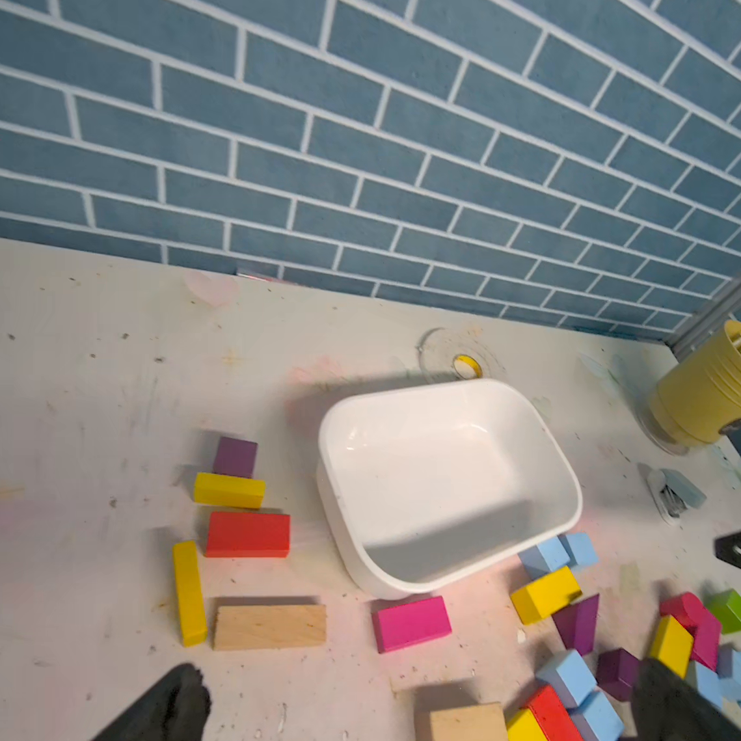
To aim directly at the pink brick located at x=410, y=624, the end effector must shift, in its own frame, down.
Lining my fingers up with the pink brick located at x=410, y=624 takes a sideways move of 0.004 metres left.
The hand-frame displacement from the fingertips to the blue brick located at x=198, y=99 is 0.184 metres left, 0.147 metres up and 0.381 metres forward.
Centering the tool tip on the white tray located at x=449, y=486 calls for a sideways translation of 0.034 metres right.
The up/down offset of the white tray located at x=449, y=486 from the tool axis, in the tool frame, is 0.170 metres down.
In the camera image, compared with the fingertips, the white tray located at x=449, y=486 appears higher.
